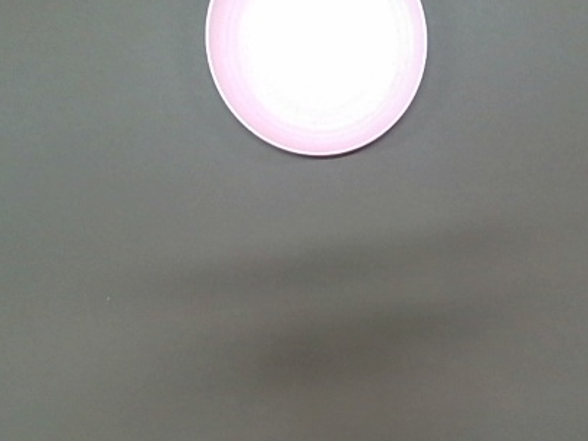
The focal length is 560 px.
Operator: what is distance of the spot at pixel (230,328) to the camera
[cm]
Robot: 58.6 cm.
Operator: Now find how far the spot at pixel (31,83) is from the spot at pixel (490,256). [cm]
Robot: 46.8 cm.
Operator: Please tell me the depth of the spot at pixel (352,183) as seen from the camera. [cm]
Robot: 55.4 cm.
